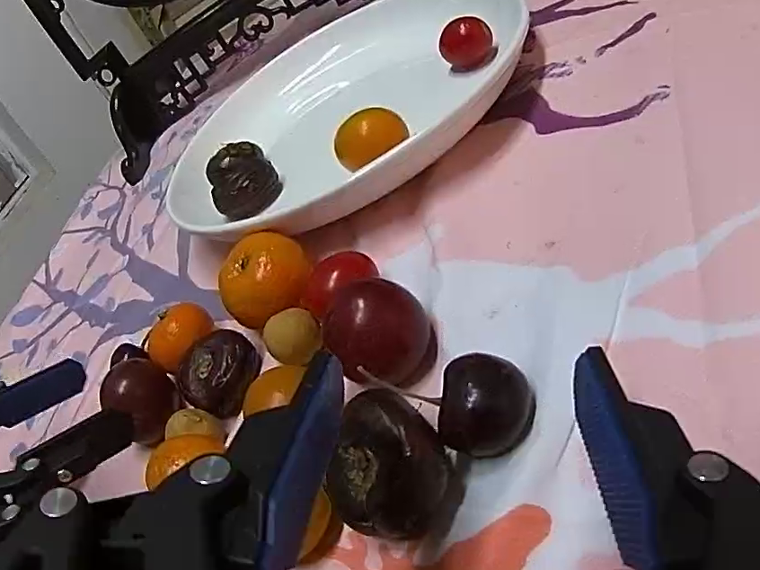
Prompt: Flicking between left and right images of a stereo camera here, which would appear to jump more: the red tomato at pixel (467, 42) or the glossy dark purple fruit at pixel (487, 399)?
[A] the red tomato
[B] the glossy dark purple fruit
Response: [B] the glossy dark purple fruit

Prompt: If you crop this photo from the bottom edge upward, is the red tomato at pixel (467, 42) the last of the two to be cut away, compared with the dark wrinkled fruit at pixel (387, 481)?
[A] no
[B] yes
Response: [B] yes

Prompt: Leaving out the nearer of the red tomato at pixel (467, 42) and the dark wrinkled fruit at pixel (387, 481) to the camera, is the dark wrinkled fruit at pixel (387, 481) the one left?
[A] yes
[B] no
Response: [B] no

